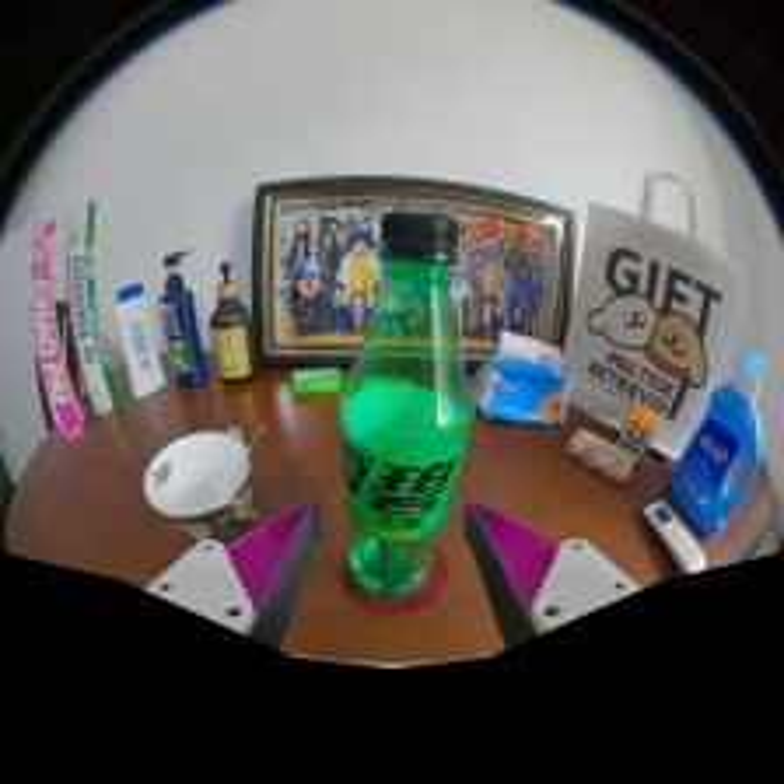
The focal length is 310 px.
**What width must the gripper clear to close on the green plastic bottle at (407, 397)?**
About 5.8 cm

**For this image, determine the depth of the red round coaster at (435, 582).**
About 21.4 cm

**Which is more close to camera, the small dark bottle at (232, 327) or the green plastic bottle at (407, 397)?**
The green plastic bottle

